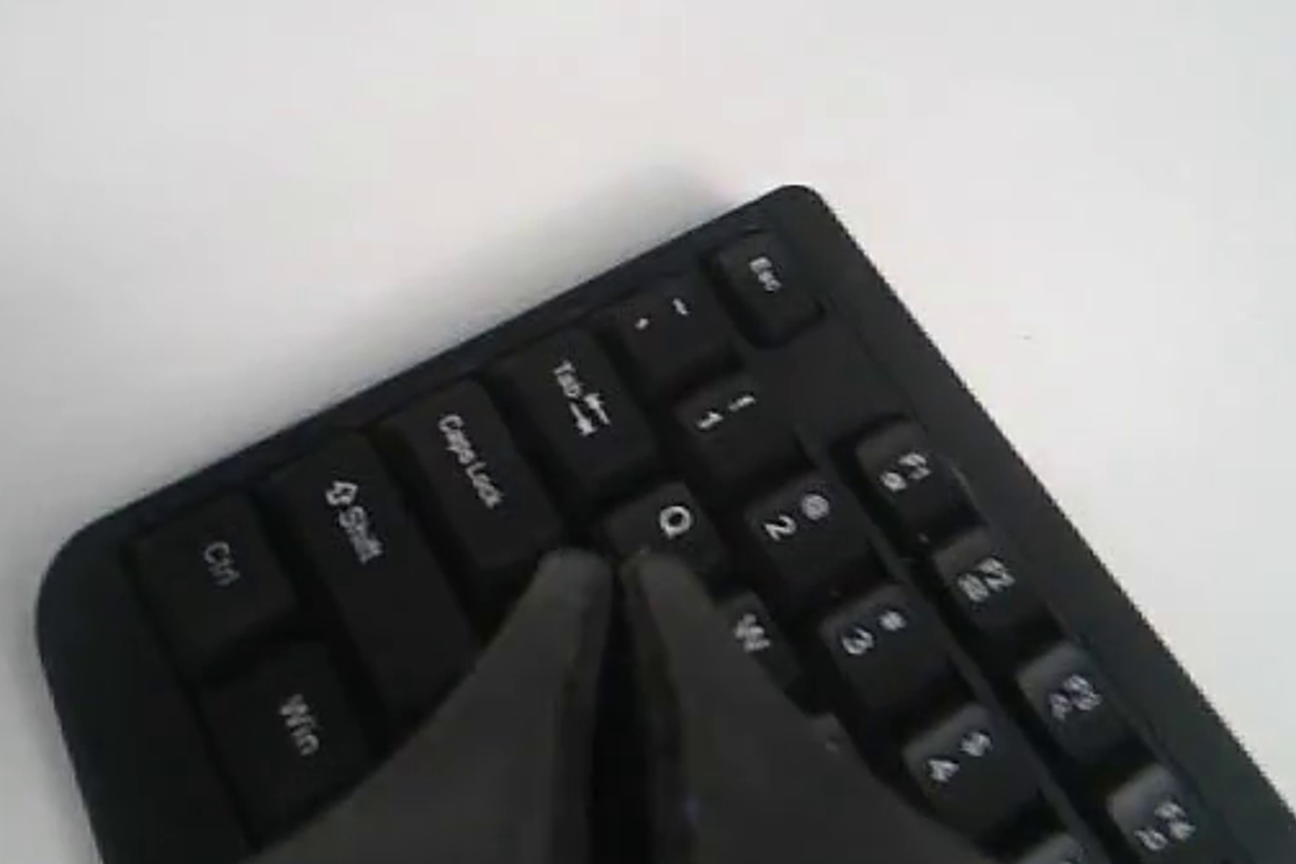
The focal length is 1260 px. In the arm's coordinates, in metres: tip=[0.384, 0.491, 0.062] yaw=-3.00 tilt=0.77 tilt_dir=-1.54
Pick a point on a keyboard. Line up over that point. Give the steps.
Keyboard: pixel (734, 405)
Where the gripper would land: (545, 780)
Offset right in the picture ≈ 0.026 m
Offset up in the picture ≈ 0.053 m
Picture right, in the arm's axes = (cos(yaw), sin(yaw)) = (cos(-3.00), sin(-3.00)) = (-0.990, -0.141)
Picture up, in the arm's axes = (-sin(yaw), cos(yaw)) = (0.141, -0.990)
Move = offset right · picture right + offset up · picture up = 0.026 · (-0.990, -0.141) + 0.053 · (0.141, -0.990) = (-0.018, -0.056) m
New position = tip + move = (0.384, 0.491) + (-0.018, -0.056) = (0.366, 0.435) m
Length of the move = √((-0.018)² + (-0.056)²) = 0.059 m
Lined up to begin with (within 0.02 m)? 0.059 ≥ 0.02, so no
